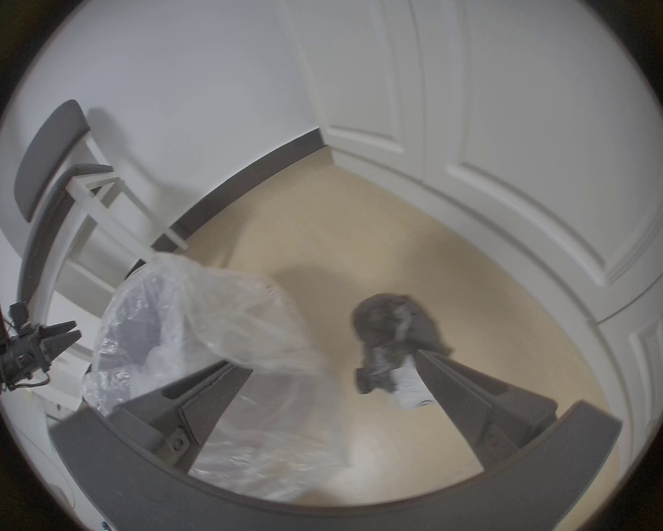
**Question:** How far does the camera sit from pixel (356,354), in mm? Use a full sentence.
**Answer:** Pixel (356,354) has a depth from the camera of 264 mm.

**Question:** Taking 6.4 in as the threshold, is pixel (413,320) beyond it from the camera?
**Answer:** nope

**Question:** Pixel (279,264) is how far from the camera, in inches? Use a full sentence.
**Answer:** From the viewpoint of this photo, pixel (279,264) is 16.3 in away.

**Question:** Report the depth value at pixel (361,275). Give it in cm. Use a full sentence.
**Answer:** From where the picture was taken, pixel (361,275) is about 34.0 cm away.

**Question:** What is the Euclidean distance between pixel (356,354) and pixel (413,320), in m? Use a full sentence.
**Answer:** A string stretched from pixel (356,354) to pixel (413,320) would measure 0.169 m.

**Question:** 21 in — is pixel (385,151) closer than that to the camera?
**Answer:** yep

